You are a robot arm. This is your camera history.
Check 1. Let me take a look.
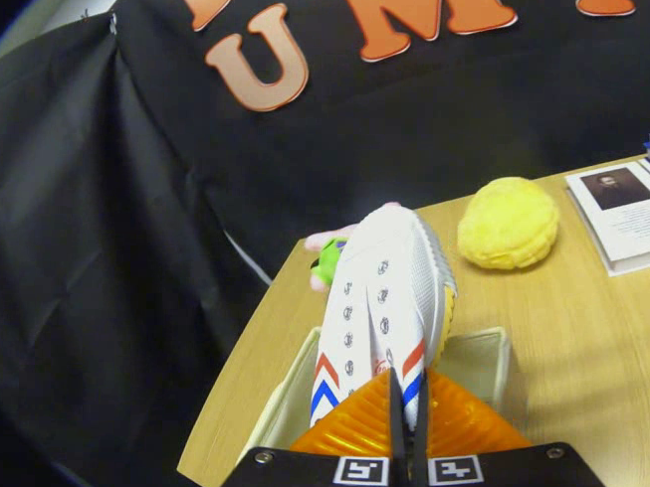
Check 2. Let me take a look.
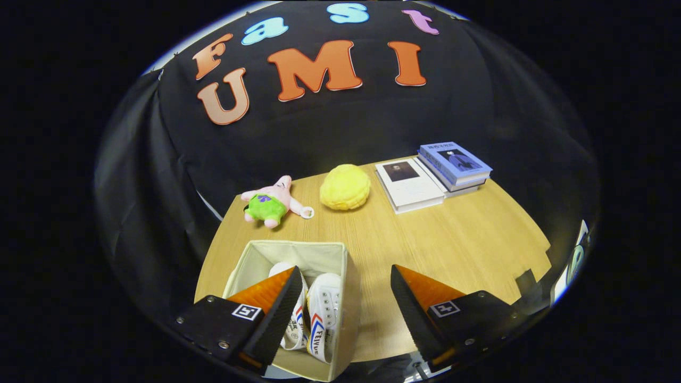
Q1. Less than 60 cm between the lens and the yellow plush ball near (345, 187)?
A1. Yes

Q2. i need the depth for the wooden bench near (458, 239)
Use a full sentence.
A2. Seen from the camera, the wooden bench near (458, 239) lies at a depth of 36.6 cm.

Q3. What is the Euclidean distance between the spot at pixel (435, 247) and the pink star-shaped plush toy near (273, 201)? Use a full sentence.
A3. From the spot at pixel (435, 247) to the pink star-shaped plush toy near (273, 201) it is 47.0 cm.

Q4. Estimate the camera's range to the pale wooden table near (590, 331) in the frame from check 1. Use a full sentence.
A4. The depth of the pale wooden table near (590, 331) in the frame from check 1 is 26.7 cm.

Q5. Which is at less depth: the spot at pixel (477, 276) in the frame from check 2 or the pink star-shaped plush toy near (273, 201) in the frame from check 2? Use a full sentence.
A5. Comparing the spot at pixel (477, 276) in the frame from check 2 and the pink star-shaped plush toy near (273, 201) in the frame from check 2, the smaller distance from the camera belongs to the spot at pixel (477, 276) in the frame from check 2.

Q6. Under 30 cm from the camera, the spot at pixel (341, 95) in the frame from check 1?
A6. No

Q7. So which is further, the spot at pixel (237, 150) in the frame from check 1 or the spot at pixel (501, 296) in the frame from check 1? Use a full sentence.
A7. Checking the spot at pixel (237, 150) in the frame from check 1 against the spot at pixel (501, 296) in the frame from check 1, the farther from the camera turns out to be the spot at pixel (237, 150) in the frame from check 1.

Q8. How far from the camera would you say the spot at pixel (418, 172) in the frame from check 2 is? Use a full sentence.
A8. From where the picture was taken, the spot at pixel (418, 172) in the frame from check 2 is about 58.3 cm away.

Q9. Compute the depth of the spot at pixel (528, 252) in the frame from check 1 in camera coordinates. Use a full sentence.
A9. In camera coordinates, the spot at pixel (528, 252) in the frame from check 1 has a depth of 36.4 cm.

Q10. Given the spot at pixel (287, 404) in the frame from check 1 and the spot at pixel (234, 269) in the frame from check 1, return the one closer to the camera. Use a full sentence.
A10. In the depth comparison of the spot at pixel (287, 404) in the frame from check 1 and the spot at pixel (234, 269) in the frame from check 1, the closer one is the spot at pixel (287, 404) in the frame from check 1.

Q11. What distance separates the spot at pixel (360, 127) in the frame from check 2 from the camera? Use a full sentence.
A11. The distance from the camera to the spot at pixel (360, 127) in the frame from check 2 is 68.9 cm.

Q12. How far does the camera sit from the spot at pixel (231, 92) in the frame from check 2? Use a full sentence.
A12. From the lens, the spot at pixel (231, 92) in the frame from check 2 is about 51.0 cm away.

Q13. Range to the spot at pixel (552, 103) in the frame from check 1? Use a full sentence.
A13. Along the camera's viewing axis, the spot at pixel (552, 103) in the frame from check 1 is 49.6 cm out.

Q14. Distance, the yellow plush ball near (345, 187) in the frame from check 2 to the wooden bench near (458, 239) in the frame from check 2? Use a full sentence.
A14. The distance separating the yellow plush ball near (345, 187) in the frame from check 2 and the wooden bench near (458, 239) in the frame from check 2 is roughly 34.5 cm.

